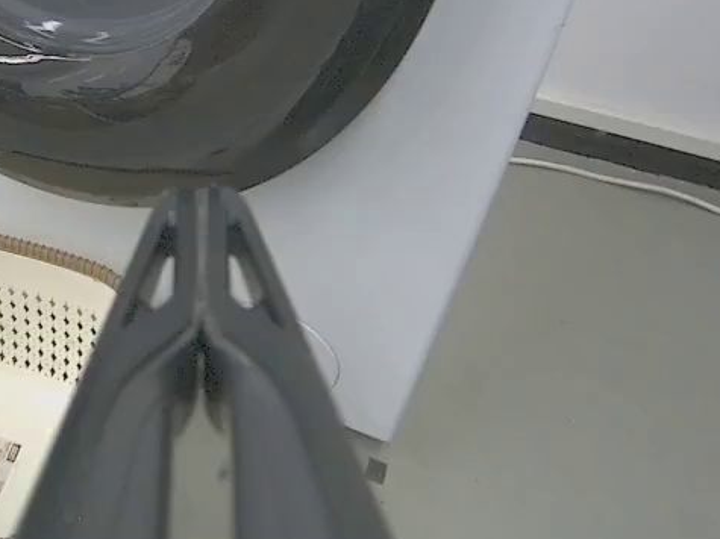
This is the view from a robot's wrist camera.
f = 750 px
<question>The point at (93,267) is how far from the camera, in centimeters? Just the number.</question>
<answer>55.6</answer>
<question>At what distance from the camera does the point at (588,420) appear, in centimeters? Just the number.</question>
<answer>76.4</answer>
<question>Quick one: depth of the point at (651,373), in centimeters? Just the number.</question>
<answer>81.9</answer>
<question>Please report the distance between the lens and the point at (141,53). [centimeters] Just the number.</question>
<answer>42.3</answer>
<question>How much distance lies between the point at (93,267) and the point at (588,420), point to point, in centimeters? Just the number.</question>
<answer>47.6</answer>
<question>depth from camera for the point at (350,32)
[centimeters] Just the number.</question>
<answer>35.4</answer>
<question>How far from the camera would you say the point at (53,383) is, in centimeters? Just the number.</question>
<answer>63.5</answer>
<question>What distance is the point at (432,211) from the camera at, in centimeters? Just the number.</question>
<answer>48.1</answer>
